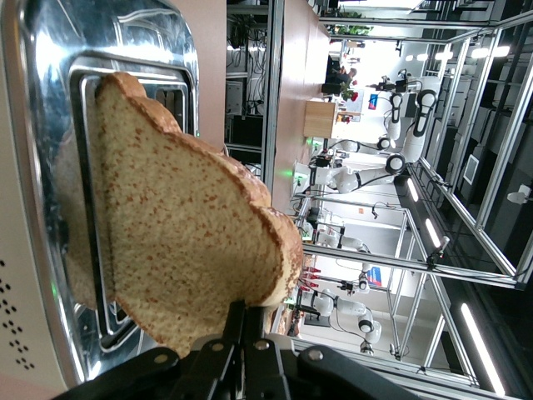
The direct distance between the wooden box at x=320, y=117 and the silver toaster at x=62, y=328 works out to 91.5 in.
